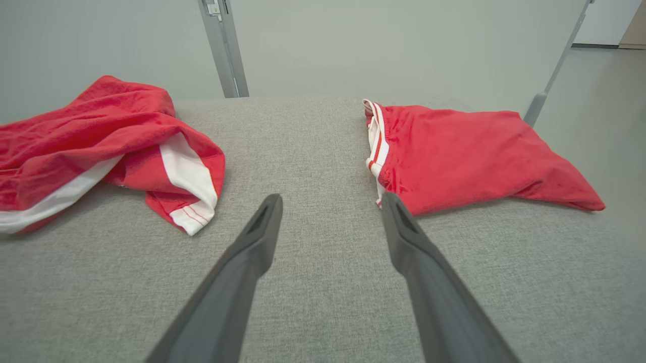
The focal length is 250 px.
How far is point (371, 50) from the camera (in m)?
0.620
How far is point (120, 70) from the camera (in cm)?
58.5
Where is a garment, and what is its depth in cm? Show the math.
Location: (454, 159)
Endpoints: (370, 155), (579, 172)
Span in pixels = √((579 - 370)² + (172 - 155)²) = 210 px
Real span ≈ 20.5 cm
Distance = focal length × real span / span in pixels = 250 × 20.5 / 210 = 24.4 cm
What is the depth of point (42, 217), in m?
0.195
